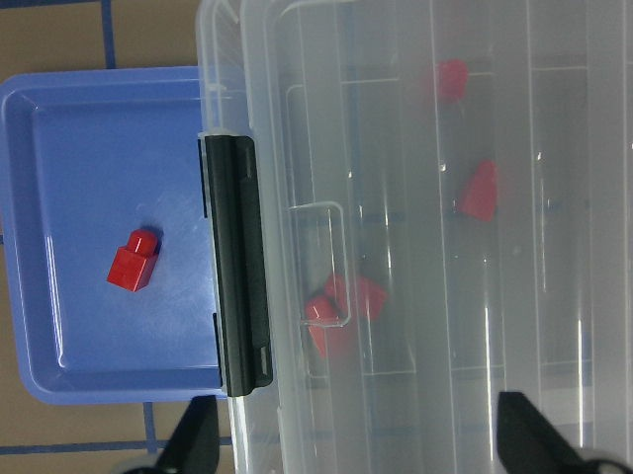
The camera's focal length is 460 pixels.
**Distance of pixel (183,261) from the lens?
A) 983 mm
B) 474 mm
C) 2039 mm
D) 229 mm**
B

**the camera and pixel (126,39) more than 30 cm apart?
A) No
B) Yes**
B

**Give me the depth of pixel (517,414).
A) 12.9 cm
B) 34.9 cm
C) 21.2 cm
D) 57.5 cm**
A

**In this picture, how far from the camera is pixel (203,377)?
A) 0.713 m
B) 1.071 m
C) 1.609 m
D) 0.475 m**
D

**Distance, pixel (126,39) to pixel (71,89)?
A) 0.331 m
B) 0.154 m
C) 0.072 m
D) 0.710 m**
C

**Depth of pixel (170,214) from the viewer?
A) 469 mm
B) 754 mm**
A

